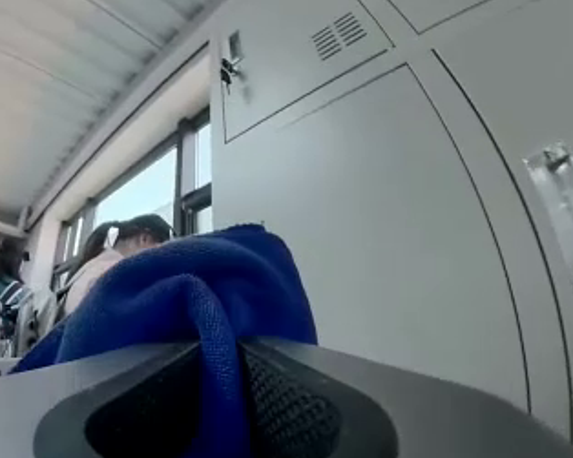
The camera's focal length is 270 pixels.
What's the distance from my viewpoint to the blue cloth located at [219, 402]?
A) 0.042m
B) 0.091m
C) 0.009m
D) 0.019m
B)
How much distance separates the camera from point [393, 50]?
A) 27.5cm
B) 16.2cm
A)
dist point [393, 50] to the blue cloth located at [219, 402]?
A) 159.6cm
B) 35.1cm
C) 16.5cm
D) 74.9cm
B)
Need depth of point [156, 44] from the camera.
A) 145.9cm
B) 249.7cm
A)
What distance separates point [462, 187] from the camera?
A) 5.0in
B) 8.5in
B)
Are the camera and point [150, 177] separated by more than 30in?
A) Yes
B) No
A)
